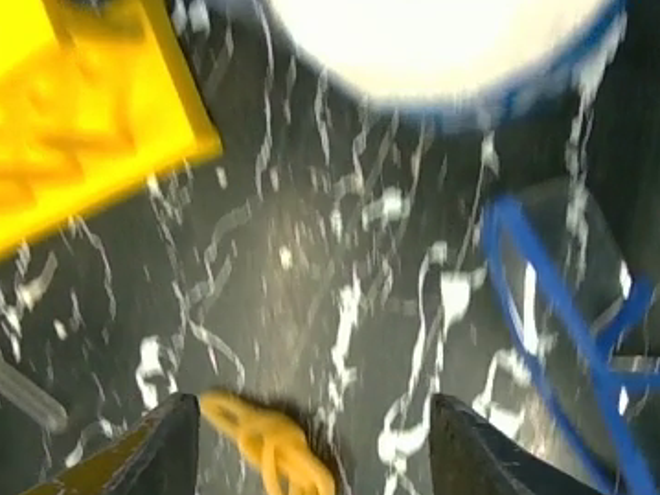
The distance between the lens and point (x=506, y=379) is 0.312 meters.
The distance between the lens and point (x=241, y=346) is 0.350 meters.
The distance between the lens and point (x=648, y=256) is 0.291 meters.
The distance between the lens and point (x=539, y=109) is 0.300 meters.
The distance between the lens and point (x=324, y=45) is 0.216 meters.
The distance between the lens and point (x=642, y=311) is 0.292 meters.
